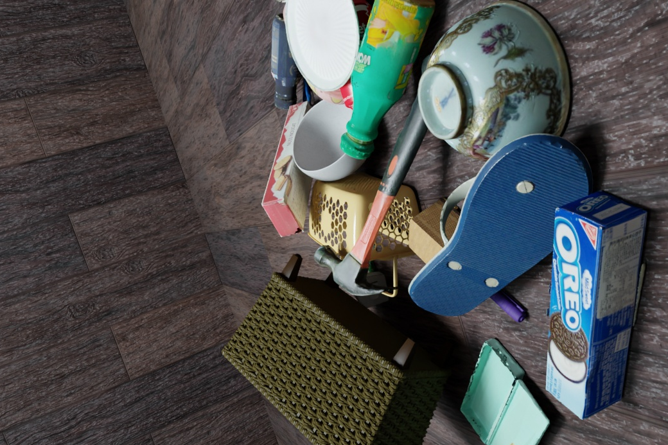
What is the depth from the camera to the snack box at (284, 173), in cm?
97.1
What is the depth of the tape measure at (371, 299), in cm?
104.7
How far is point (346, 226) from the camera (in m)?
0.851
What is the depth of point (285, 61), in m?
0.996
